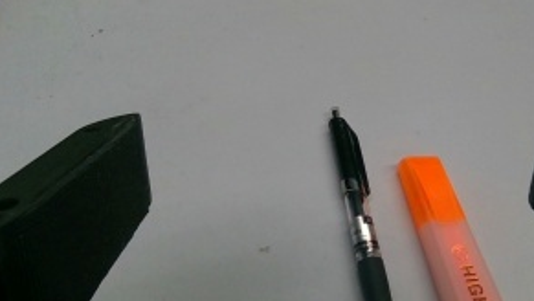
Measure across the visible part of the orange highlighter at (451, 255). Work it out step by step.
True span ≈ 2.4 cm
Edges: (428, 265), (475, 245)
Span in pixels = √((475 − 428)² + (265 − 245)²) = 51 px
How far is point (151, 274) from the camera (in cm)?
16.6
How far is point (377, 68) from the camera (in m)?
0.285
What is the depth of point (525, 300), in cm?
18.3
